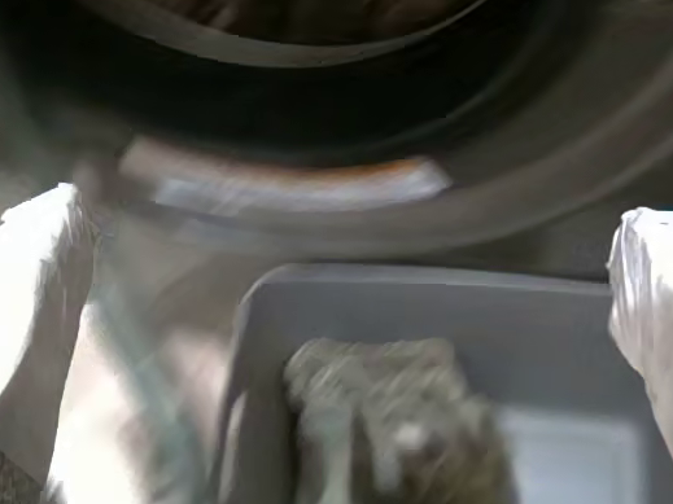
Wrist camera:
Between the spot at pixel (431, 275) and the spot at pixel (602, 359), how far is it, in centimetres? No need to be exact. Leave out the unit.

18

How far away does the spot at pixel (370, 378) sit from the point where this was shot, in centimetres? No need to be exact. Leave out the unit.

71

What's the range from the camera to the spot at pixel (655, 476), in centimetres? No need to be exact. Leave out the unit.

79

The spot at pixel (602, 359) is how far from the camera, in centimetres? No need to be exact. Leave out the unit.

68

Which is farther out, the spot at pixel (431, 275) or the spot at pixel (401, 499)?

spot at pixel (401, 499)

In the actual world, the spot at pixel (370, 378) is how far from the spot at pixel (655, 476), in centimetres? No need to be exact. Leave out the unit.

29

